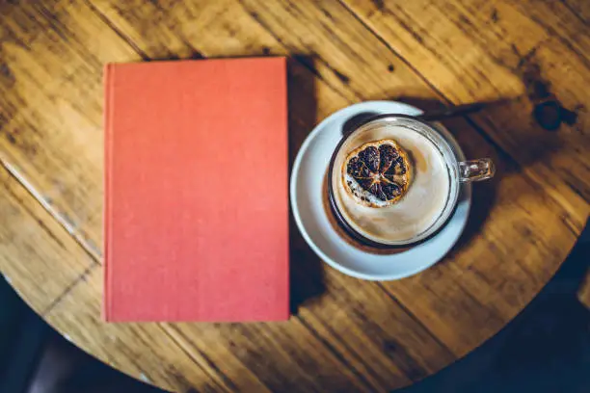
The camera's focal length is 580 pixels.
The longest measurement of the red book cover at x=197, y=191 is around 8.3in.
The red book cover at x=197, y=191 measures 5.9in across.
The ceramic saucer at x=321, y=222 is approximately 5.6in in width.
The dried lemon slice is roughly 2.0in across.
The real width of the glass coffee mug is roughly 3.9in.
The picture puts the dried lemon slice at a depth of 16.4in.
